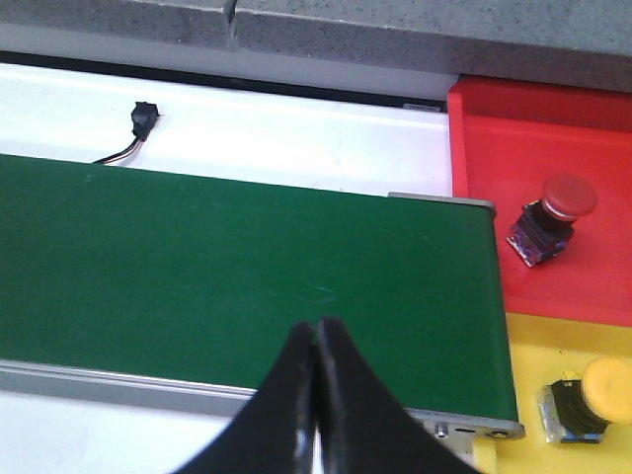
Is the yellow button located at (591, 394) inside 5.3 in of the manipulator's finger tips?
no

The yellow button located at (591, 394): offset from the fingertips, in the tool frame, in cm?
15.3 cm to the right, then 11.2 cm down, then 12.1 cm forward

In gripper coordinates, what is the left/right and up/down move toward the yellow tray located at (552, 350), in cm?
17.2 cm to the right, then 13.7 cm down

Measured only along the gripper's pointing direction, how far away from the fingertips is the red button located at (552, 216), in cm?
23.0 cm

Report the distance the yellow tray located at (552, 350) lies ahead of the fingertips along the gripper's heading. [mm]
198 mm

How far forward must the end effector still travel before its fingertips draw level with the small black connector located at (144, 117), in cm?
36.9 cm

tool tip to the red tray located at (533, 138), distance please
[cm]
43.4 cm

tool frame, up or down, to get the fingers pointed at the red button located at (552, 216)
down

